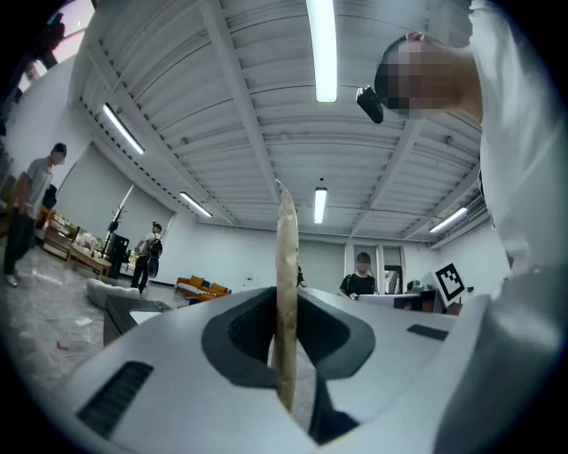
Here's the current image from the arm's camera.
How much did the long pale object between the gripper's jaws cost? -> I can't tell its price from the photo.
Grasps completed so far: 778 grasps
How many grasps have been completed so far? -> 778 grasps
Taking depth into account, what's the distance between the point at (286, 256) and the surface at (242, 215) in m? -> 4.32
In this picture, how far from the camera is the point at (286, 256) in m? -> 0.10
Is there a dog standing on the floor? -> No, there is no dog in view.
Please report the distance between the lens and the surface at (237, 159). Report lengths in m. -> 2.10
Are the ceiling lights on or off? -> They are on.
